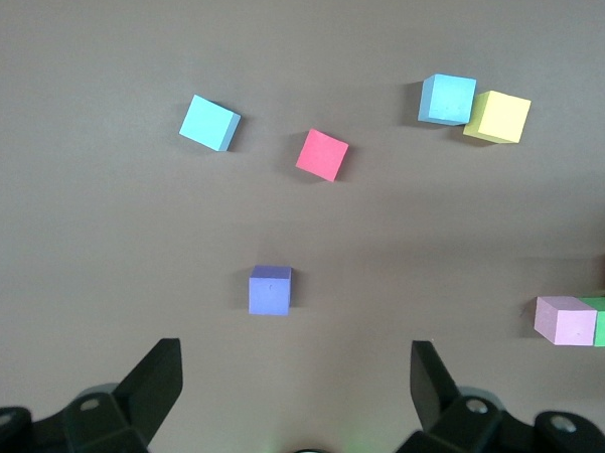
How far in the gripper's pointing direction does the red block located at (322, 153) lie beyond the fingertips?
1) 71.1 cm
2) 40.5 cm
2
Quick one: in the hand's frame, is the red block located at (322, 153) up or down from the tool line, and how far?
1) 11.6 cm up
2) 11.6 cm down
1
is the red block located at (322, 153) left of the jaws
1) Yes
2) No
2
